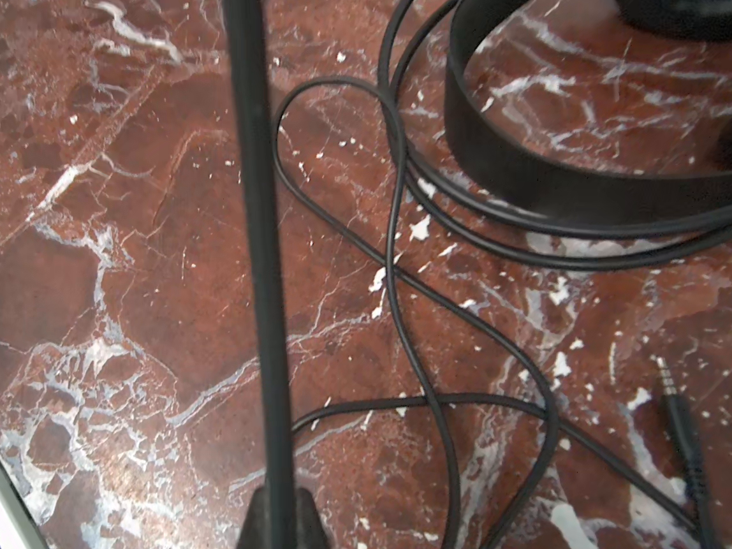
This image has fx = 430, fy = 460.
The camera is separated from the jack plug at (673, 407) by 19.0 cm.
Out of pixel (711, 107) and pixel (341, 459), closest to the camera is pixel (341, 459).
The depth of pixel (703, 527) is 17.8 cm.
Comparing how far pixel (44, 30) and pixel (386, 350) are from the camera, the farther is pixel (44, 30).
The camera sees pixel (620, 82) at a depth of 26.2 cm.
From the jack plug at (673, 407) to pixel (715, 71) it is 17.4 cm.
